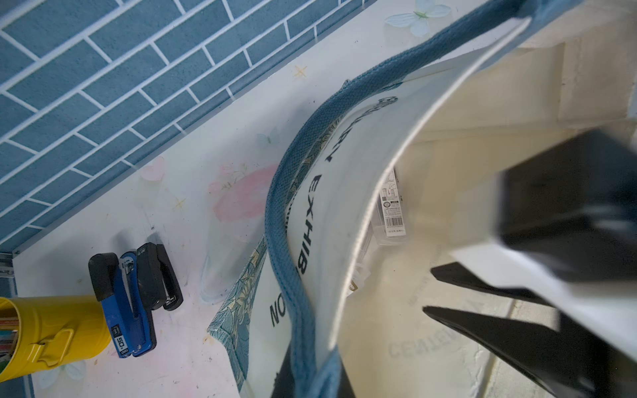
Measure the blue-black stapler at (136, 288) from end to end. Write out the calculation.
Real size: about 15.1 cm
Edges: (124, 253), (156, 343)
Size in pixels = sqrt((156 - 124)^2 + (343 - 253)^2) = 96 px
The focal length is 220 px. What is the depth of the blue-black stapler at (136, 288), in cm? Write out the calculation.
Depth = focal length * real size / size in pixels = 220 * 15.1 / 96 = 34.6 cm
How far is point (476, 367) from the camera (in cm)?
25.8
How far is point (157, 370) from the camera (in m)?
0.333
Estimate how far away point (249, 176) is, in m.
0.398
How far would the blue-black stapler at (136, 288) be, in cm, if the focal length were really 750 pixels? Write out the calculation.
Depth = focal length * real size / size in pixels = 750 * 15.1 / 96 = 118.0 cm
